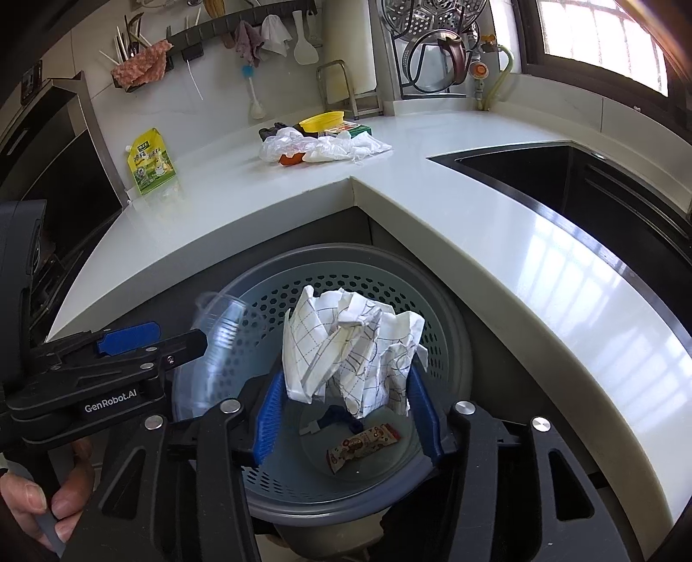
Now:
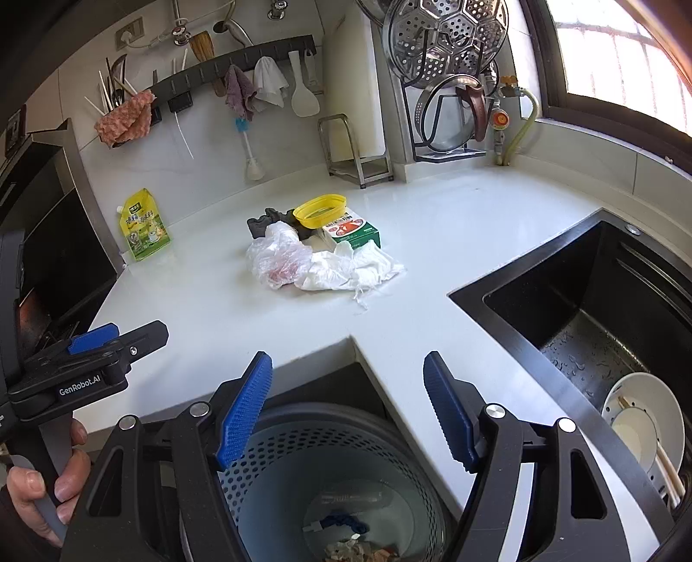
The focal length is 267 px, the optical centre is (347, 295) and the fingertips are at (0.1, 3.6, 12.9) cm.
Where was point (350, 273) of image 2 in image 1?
[348, 148]
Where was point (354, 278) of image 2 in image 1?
[352, 151]
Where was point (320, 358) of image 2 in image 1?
[325, 194]
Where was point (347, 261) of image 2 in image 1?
[346, 141]
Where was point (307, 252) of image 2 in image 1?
[313, 138]
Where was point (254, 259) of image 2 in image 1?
[268, 147]
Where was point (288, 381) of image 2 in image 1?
[298, 216]
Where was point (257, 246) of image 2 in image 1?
[271, 139]
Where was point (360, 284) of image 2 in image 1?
[357, 153]
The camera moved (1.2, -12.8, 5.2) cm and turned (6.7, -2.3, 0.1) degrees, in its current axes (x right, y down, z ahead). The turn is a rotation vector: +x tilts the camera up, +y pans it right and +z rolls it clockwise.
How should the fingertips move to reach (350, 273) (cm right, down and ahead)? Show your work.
Match in image 1: (348, 148)
Lens distortion: too large to triangulate
Depth ≈ 27.1 cm
Right of the camera = (x - centre x) × depth / focal length = (350 - 347) × 27.1 / 267 = 0.3 cm
Down from the camera = (y - centre y) × depth / focal length = (273 - 295) × 27.1 / 267 = -2.2 cm
From the fingertips = (right, down, depth) - fingertips = (0.3, -2.2, 27.1) - (0.1, 3.6, 12.9) = (0.2, -5.8, 14.2) cm
If I closed now, would that point be between the fingertips? no
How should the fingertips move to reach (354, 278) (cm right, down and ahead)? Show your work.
Match in image 1: (352, 151)
Lens distortion: too large to triangulate
Depth ≈ 26.9 cm
Right of the camera = (x - centre x) × depth / focal length = (354 - 347) × 26.9 / 267 = 0.7 cm
Down from the camera = (y - centre y) × depth / focal length = (278 - 295) × 26.9 / 267 = -1.7 cm
From the fingertips = (right, down, depth) - fingertips = (0.7, -1.7, 26.9) - (0.1, 3.6, 12.9) = (0.6, -5.3, 14.0) cm
If I closed now, would that point be between the fingertips? no
